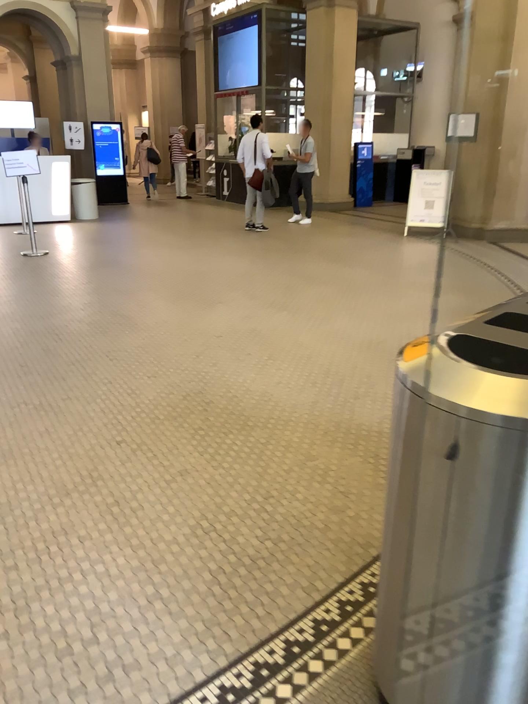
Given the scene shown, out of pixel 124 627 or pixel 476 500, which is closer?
pixel 476 500

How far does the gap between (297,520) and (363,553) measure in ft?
1.02

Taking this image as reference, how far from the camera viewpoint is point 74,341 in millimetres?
4418

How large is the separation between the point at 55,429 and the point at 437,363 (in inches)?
98.3

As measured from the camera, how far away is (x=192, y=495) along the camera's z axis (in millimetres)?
2539

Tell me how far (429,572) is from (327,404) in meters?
2.12

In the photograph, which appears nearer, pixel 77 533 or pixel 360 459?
pixel 77 533

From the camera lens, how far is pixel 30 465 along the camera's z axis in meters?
2.77

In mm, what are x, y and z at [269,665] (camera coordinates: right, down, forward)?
(13, 922, 1708)

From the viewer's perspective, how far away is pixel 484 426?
43.6 inches

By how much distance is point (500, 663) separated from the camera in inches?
49.4

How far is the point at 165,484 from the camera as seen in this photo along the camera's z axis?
8.58 feet

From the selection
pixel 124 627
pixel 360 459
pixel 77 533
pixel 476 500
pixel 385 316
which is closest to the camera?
pixel 476 500

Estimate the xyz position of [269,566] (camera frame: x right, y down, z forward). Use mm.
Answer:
(16, 785, 2117)

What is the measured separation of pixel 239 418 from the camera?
324cm

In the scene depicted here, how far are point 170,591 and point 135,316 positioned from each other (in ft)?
10.7

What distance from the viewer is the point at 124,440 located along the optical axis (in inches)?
118

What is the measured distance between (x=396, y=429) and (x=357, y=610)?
2.98 feet

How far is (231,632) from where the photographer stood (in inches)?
71.9

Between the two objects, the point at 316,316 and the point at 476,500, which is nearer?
the point at 476,500

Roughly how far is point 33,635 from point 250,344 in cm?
279

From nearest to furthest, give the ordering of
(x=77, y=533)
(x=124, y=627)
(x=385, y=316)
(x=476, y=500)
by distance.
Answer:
(x=476, y=500) → (x=124, y=627) → (x=77, y=533) → (x=385, y=316)

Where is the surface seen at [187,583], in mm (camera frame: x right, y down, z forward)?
(-272, 811, 2033)
